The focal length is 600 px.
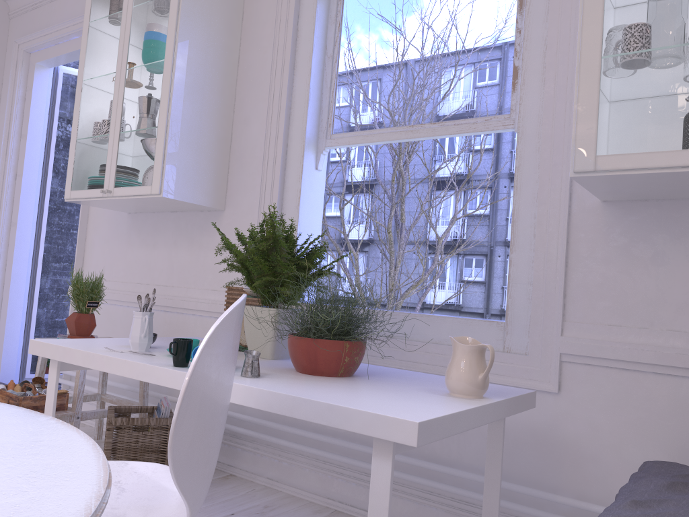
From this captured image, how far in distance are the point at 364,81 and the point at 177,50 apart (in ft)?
2.87

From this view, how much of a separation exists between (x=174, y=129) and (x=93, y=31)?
3.00 feet

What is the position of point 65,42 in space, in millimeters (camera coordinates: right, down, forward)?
(-1966, -1525, 4206)

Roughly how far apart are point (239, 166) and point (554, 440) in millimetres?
1911

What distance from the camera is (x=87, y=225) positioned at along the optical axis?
3736mm

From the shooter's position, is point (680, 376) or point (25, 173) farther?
point (25, 173)

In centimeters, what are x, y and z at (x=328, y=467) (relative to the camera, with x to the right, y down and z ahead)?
(-7, 88, 250)

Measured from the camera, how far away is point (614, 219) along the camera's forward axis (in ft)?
6.41

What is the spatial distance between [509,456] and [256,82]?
2078 millimetres

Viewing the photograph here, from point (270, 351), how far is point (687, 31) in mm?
1514

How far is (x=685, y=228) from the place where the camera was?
1.83m

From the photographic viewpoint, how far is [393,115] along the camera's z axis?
2670 mm

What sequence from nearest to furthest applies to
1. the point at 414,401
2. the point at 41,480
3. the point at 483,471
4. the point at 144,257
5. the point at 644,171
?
the point at 41,480 → the point at 414,401 → the point at 644,171 → the point at 483,471 → the point at 144,257

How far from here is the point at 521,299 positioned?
214 centimetres

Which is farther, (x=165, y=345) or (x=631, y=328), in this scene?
(x=165, y=345)

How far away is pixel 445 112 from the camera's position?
2.52 m

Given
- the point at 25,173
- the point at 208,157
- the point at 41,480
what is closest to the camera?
the point at 41,480

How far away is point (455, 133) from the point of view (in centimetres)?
247

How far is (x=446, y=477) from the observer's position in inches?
86.7

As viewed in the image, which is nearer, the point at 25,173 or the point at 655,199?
the point at 655,199

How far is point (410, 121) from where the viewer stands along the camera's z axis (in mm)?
2615

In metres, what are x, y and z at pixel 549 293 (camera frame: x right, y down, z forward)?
(0.70, 0.12, 2.05)

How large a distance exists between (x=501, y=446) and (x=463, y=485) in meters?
0.48
